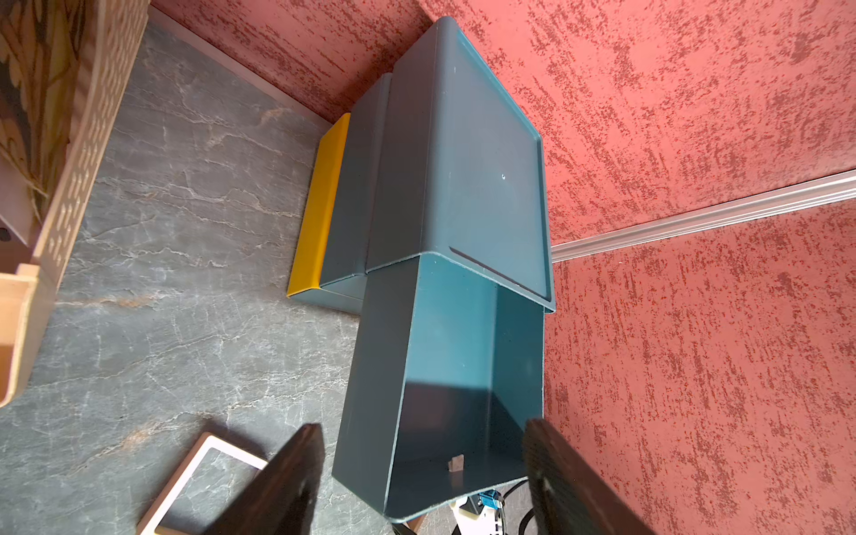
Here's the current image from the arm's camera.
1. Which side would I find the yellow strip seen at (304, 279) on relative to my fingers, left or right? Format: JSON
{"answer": "left"}
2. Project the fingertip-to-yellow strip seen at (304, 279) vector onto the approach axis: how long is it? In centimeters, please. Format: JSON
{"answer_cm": 20.0}
